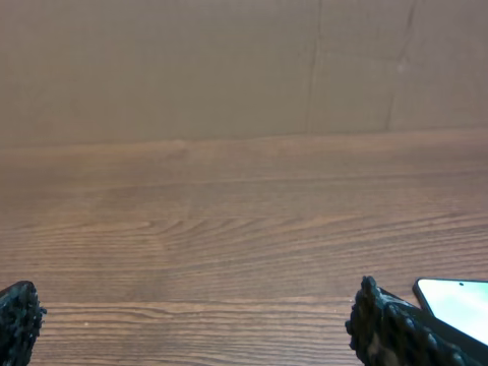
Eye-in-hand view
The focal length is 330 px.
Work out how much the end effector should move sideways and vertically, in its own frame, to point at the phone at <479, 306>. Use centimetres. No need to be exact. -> Move 23 centimetres right and 13 centimetres down.
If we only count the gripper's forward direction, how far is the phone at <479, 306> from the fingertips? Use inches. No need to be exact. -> 5 inches in the pointing direction.
